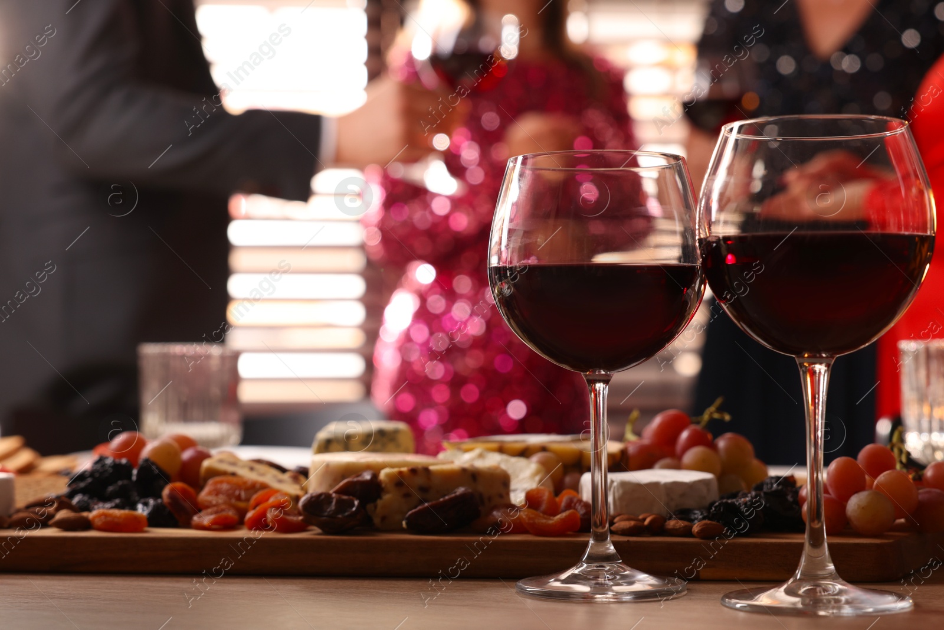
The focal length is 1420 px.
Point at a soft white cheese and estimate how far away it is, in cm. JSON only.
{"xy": [655, 490], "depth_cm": 71.3}
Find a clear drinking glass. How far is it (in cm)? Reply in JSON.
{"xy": [816, 281], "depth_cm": 60.3}
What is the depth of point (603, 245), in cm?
62.9
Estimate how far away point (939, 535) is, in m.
0.696
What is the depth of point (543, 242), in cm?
63.7
